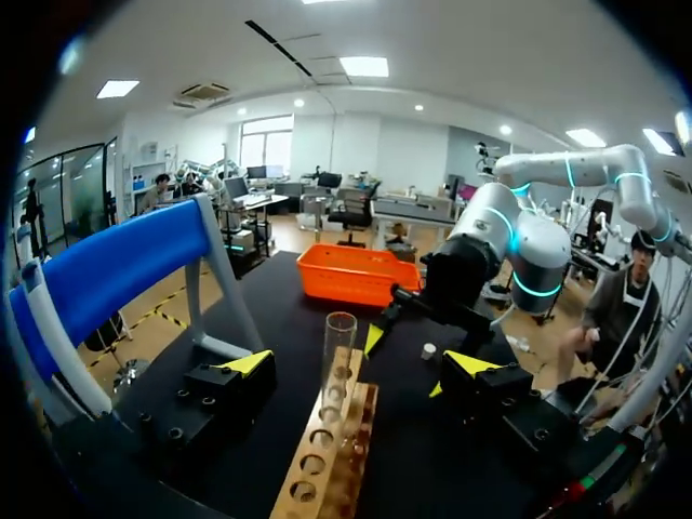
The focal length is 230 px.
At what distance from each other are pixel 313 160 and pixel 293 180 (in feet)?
2.21

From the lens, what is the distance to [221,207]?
5.561 feet

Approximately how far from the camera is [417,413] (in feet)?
0.93

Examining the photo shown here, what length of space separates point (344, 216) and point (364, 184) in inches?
60.27

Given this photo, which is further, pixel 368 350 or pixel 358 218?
pixel 358 218

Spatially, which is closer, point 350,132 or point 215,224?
point 215,224

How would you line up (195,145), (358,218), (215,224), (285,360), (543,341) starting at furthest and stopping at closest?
(195,145)
(358,218)
(543,341)
(285,360)
(215,224)

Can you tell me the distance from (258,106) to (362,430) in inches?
209.53

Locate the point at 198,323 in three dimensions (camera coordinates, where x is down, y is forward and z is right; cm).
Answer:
(9.2, 32.2, -27.6)

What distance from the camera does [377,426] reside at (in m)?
0.26

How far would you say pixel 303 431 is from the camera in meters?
0.24

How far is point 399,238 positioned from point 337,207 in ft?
4.03

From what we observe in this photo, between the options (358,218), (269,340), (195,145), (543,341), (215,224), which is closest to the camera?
(215,224)

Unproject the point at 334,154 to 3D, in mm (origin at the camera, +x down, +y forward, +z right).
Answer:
(-2695, 4814, -524)

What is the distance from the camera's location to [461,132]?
418.3cm

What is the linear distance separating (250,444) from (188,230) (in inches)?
10.73

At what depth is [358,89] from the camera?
112.60 inches

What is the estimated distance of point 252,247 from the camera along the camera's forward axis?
8.364 feet

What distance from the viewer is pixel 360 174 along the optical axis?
392.1 centimetres

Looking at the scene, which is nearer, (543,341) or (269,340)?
(269,340)

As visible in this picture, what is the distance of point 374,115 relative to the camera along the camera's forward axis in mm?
4264

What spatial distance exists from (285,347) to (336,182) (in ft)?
7.69

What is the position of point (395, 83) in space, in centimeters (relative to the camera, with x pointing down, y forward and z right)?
(-291.3, 266.6, 58.9)
